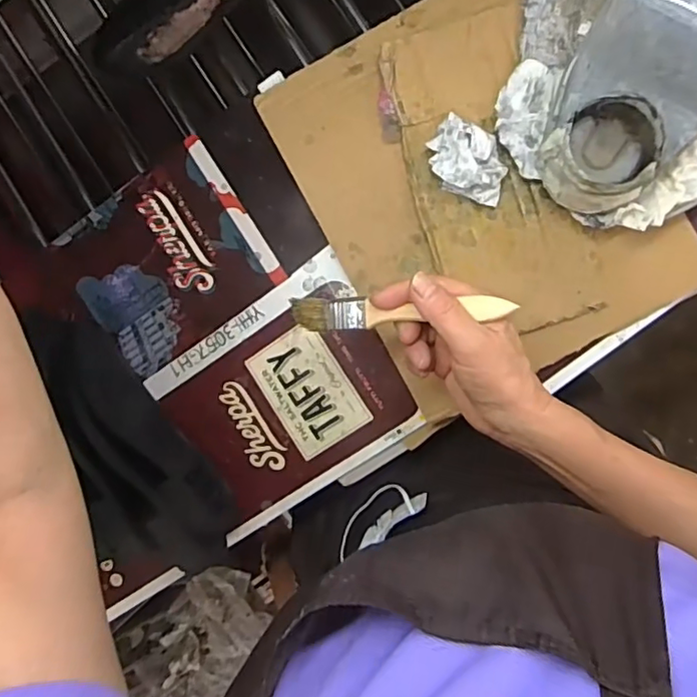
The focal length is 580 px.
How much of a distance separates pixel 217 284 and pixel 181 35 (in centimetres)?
23.5

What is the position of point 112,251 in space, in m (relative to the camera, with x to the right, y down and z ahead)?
(-0.223, -0.092, 0.554)

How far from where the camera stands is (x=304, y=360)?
52.0 centimetres

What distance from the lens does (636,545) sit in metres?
0.292

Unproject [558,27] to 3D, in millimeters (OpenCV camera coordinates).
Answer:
(168, -257, 468)

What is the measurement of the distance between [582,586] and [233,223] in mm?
401

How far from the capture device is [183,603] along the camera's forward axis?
1.170 m

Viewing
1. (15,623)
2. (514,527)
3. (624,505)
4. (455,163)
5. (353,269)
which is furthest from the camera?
(353,269)

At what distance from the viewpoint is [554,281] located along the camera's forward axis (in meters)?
0.474

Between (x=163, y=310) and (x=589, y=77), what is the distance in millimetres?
402

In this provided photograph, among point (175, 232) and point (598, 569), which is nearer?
point (598, 569)

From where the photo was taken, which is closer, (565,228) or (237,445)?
(565,228)

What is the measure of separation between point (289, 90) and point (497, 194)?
7.91 inches

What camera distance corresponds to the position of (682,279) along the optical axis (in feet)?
1.553

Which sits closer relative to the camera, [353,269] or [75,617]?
[75,617]

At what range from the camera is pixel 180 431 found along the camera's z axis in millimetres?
544

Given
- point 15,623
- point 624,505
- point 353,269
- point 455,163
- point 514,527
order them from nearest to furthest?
point 15,623
point 514,527
point 624,505
point 455,163
point 353,269

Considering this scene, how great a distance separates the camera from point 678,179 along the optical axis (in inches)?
17.54

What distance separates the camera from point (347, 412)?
514 millimetres

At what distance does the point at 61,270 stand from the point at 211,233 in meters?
0.159

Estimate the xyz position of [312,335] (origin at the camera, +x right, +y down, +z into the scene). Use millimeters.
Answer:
(-31, -11, 517)

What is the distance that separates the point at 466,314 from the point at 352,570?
16.3 centimetres

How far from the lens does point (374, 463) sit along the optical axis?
0.518 metres
